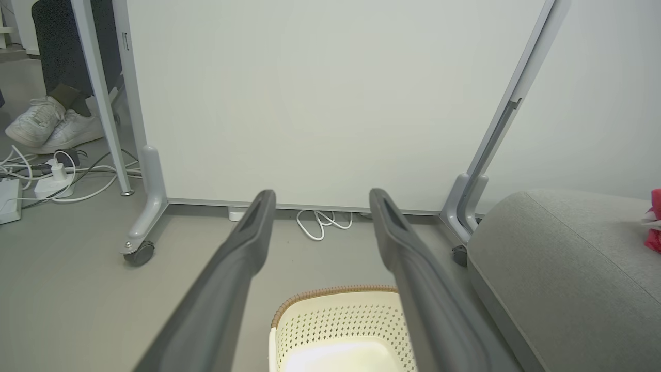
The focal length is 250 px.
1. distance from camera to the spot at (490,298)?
around 586 mm
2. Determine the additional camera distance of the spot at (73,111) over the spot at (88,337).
around 568 mm
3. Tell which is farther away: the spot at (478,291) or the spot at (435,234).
the spot at (435,234)
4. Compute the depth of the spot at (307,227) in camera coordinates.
around 842 mm
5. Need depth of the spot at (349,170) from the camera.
around 772 mm
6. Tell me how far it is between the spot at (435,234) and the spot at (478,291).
around 286 mm
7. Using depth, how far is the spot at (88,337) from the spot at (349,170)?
around 702 mm
